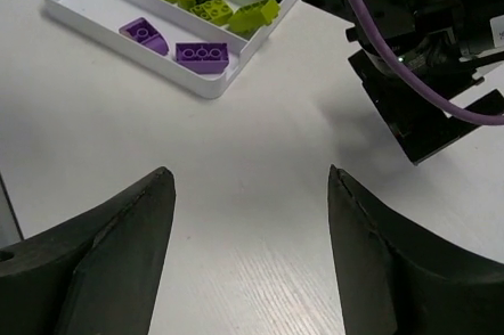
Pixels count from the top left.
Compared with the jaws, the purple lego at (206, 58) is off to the left.
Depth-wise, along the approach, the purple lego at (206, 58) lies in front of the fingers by 12.8 inches.
